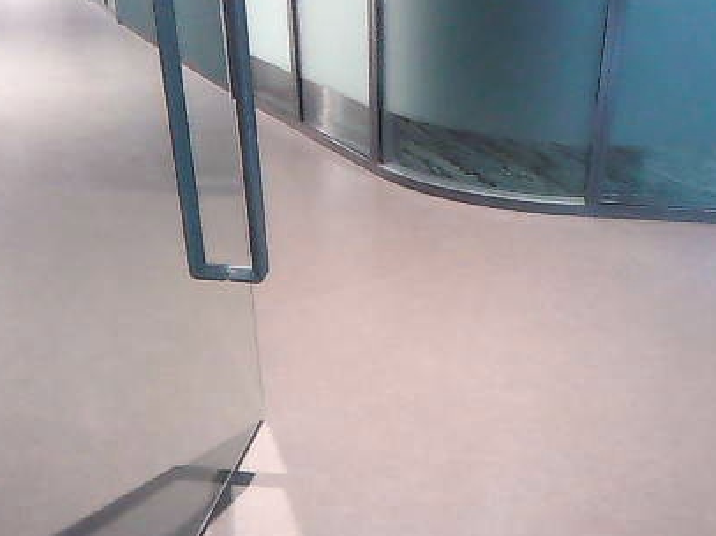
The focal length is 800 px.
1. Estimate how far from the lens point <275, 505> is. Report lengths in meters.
1.49m.
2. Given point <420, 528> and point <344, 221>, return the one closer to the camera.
That would be point <420, 528>.
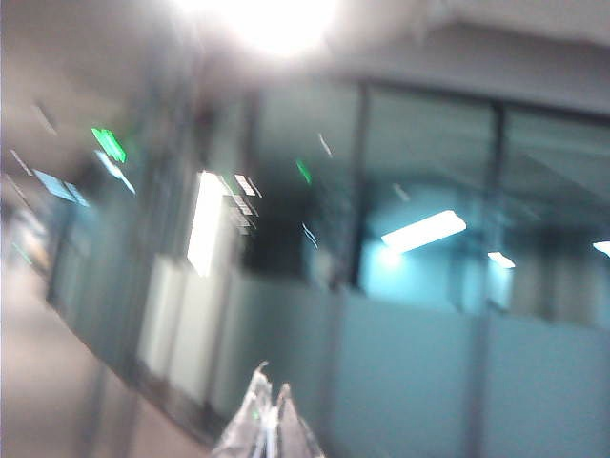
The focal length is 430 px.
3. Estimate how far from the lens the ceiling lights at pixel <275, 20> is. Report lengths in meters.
2.61m.
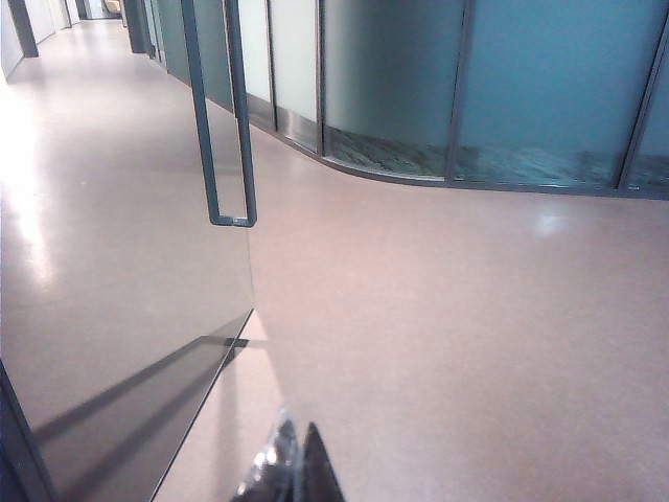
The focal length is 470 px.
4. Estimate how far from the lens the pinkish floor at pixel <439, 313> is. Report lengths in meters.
1.74m.
